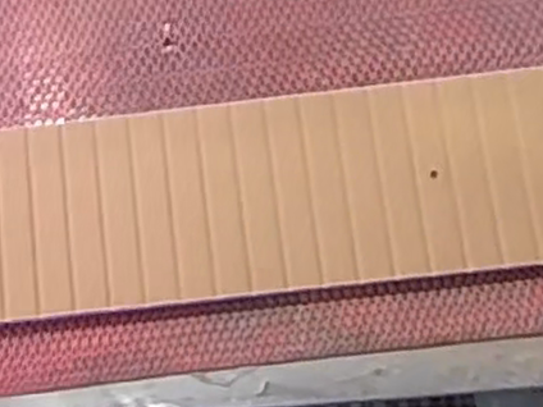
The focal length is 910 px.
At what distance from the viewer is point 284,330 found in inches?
20.16

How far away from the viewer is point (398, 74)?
0.56 metres

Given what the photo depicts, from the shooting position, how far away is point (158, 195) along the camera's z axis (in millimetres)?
516

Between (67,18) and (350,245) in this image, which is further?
(67,18)

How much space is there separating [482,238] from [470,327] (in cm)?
5.0

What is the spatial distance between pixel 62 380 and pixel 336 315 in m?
0.16

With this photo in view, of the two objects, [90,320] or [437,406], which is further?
[437,406]

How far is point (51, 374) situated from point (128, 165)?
0.13 m

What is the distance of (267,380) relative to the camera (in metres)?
0.51

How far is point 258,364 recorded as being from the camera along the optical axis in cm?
50.9

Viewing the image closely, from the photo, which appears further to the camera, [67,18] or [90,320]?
[67,18]

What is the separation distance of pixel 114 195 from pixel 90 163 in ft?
0.08

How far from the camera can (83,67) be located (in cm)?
55.3

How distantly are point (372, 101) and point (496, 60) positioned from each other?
0.284 feet

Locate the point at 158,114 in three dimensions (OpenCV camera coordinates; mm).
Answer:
(-66, -52, 528)

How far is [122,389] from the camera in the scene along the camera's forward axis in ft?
1.65

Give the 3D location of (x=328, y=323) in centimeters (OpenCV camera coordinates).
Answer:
(3.1, 6.8, 51.4)

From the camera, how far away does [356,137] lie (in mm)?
525

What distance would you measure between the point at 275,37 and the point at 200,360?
0.657 feet

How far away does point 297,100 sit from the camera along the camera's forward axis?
1.742 ft

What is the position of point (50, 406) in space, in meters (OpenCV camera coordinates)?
(-0.125, 0.115, 0.503)
